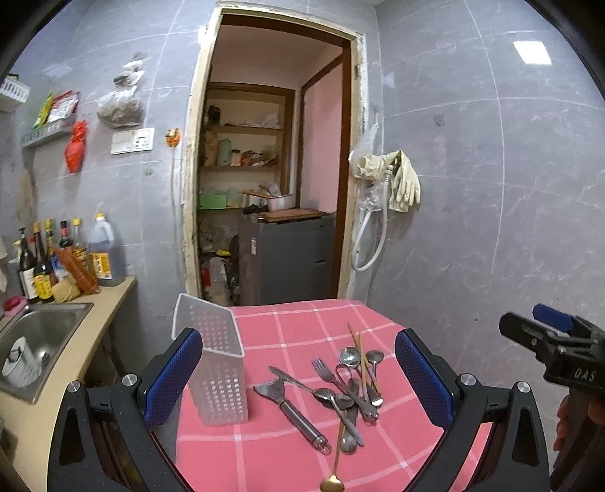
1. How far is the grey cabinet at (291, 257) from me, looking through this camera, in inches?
54.9
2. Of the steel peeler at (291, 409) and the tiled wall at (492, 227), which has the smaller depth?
steel peeler
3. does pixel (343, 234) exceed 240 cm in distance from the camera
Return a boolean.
false
